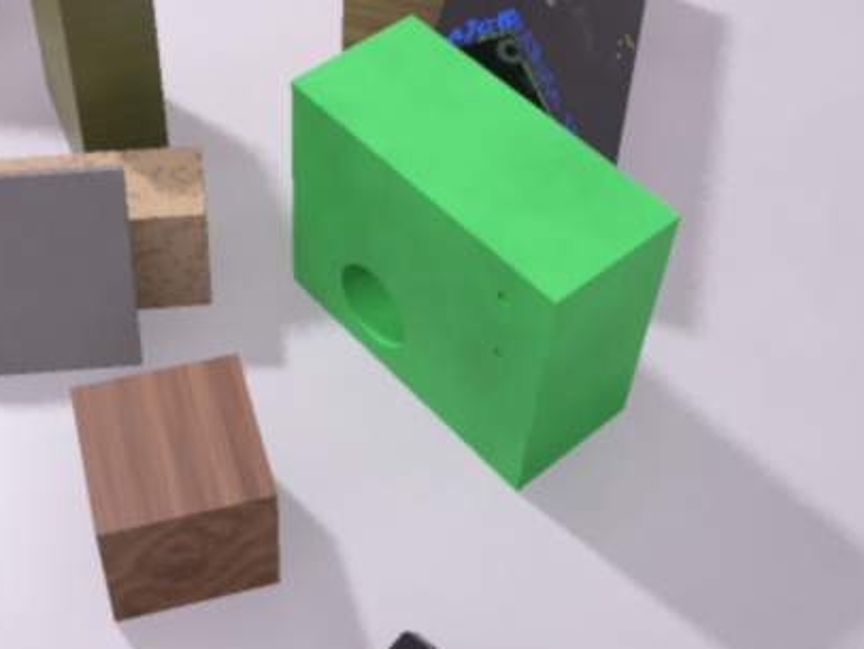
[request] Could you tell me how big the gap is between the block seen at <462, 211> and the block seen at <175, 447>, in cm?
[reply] 6
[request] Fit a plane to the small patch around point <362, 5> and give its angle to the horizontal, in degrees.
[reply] 90
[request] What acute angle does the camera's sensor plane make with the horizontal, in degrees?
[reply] 39
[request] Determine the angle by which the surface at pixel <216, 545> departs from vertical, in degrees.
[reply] 0
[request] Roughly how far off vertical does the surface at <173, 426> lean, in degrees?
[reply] 90
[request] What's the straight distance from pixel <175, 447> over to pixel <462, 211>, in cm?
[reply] 11
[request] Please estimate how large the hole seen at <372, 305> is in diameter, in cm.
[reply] 3
